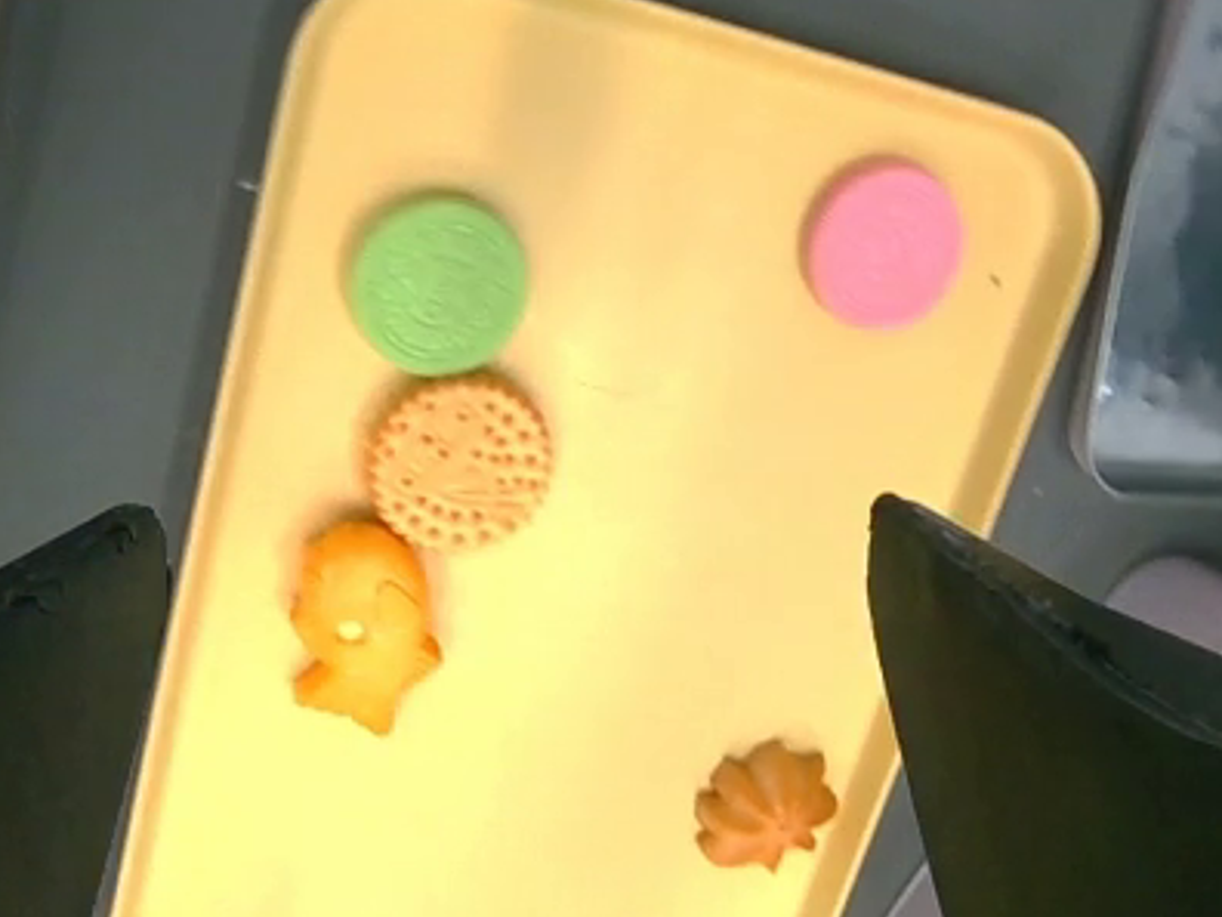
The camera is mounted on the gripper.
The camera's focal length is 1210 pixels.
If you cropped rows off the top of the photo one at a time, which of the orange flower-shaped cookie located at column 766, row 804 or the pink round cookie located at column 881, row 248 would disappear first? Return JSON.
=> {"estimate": "the pink round cookie"}
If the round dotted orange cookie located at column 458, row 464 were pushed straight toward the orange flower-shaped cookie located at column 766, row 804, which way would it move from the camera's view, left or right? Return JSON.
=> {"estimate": "right"}
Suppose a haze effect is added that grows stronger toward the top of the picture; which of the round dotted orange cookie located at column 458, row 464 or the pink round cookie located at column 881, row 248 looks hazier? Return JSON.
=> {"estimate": "the pink round cookie"}
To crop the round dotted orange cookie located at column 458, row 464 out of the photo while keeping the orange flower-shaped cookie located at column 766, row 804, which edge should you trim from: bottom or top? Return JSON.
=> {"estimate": "top"}
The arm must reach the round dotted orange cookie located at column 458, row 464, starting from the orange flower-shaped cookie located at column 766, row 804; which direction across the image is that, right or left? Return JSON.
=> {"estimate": "left"}
